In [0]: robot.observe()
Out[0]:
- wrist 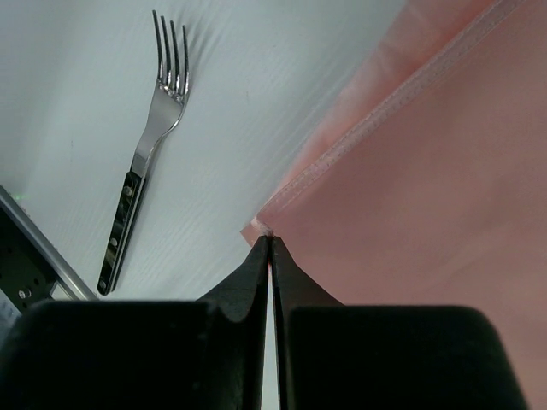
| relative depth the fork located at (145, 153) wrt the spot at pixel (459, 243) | 65 millimetres |
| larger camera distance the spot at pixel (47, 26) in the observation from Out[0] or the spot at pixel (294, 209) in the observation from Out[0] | The spot at pixel (47, 26) in the observation from Out[0] |
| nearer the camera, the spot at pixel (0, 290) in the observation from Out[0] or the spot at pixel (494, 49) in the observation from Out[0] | The spot at pixel (494, 49) in the observation from Out[0] |
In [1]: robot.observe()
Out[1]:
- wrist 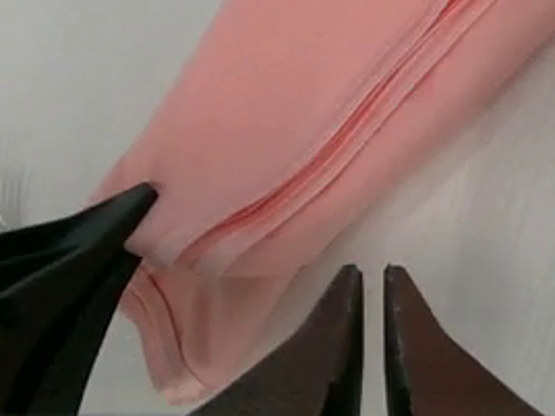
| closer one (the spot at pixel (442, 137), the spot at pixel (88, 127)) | The spot at pixel (442, 137) |
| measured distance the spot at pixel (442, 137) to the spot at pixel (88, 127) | 183 millimetres |
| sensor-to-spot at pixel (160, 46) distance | 326 millimetres |
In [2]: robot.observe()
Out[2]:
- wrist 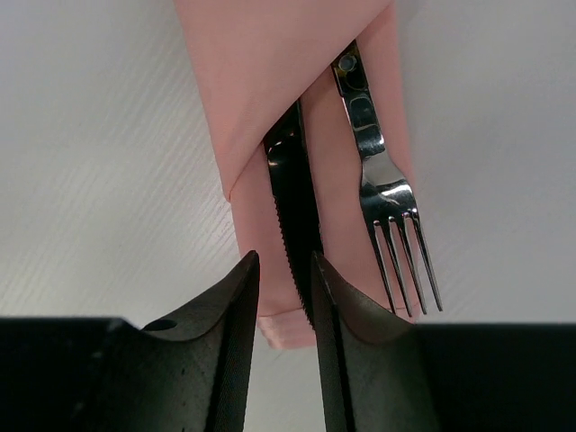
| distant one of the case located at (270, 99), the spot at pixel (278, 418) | The spot at pixel (278, 418) |
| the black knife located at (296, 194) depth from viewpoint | 159 millimetres |
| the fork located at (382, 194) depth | 160 millimetres |
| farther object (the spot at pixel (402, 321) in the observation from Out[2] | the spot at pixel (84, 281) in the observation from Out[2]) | The spot at pixel (84, 281) in the observation from Out[2] |
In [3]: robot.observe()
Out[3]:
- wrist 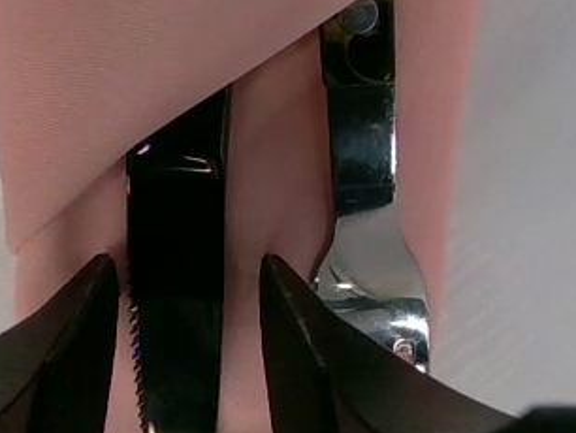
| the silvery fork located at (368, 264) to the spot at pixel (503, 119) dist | 40 millimetres |
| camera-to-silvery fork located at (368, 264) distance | 152 millimetres |
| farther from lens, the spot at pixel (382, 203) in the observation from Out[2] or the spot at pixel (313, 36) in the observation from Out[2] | The spot at pixel (382, 203) in the observation from Out[2] |
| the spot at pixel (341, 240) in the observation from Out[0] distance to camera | 173 millimetres |
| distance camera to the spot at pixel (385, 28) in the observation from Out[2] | 140 millimetres |
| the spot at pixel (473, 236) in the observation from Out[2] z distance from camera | 175 millimetres |
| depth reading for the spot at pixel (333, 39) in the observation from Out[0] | 160 millimetres |
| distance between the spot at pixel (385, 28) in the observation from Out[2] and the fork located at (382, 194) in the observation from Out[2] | 68 millimetres |
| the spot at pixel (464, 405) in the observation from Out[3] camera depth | 78 millimetres |
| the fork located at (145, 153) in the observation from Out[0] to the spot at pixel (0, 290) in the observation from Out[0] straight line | 258 millimetres |
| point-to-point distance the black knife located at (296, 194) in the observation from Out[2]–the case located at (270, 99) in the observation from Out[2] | 42 millimetres |
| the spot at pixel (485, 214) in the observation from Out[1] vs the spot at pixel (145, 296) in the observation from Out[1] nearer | The spot at pixel (485, 214) in the observation from Out[1] |
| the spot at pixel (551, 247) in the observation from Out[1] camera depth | 215 millimetres |
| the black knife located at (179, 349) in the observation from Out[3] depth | 147 millimetres |
